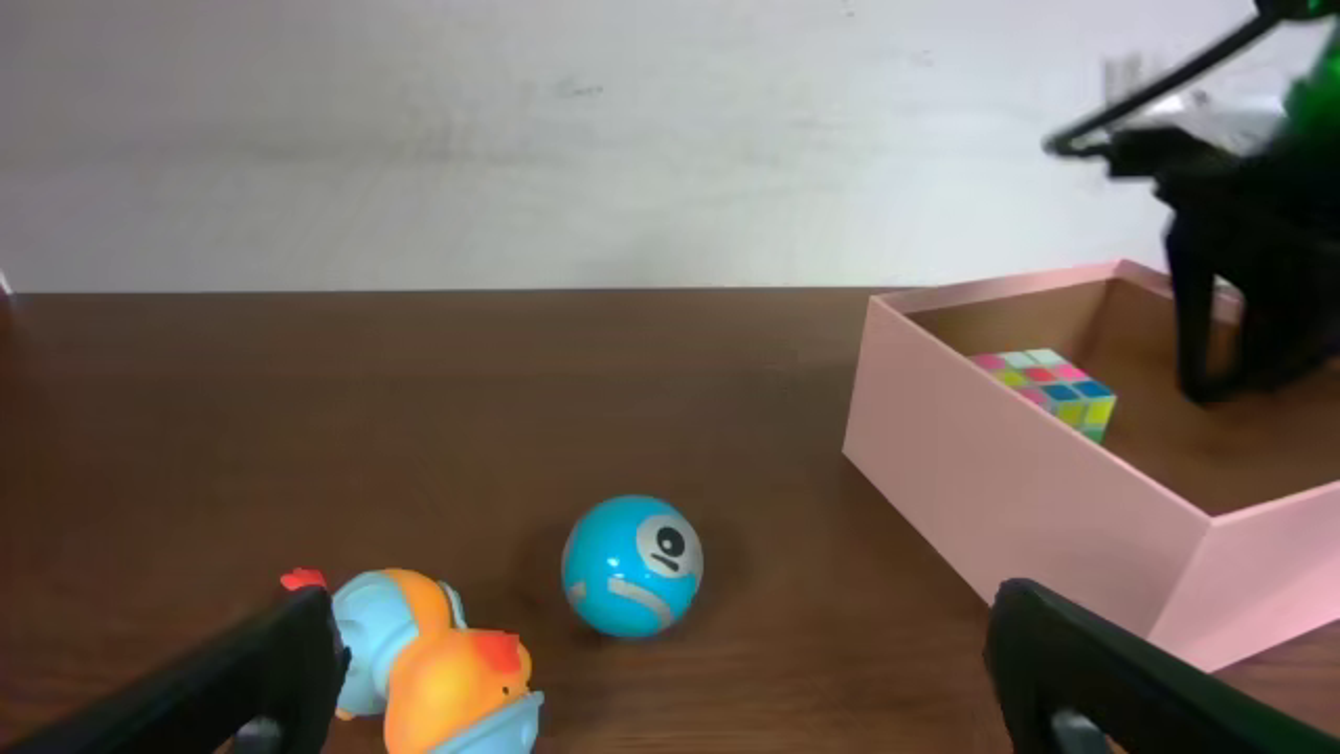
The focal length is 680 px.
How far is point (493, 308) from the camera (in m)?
0.580
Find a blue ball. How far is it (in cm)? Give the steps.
Location: (635, 551)
Edges: (633, 497), (633, 637)
Span in the image = 637 − 497 = 140 px
Physical span ≈ 5.4 cm
Depth = focal length × physical span / span in the image = 680 × 5.4 / 140 = 26.2 cm
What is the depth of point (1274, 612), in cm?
26.8
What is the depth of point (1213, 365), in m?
0.275
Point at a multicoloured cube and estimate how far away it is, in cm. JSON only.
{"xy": [1050, 380], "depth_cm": 36.7}
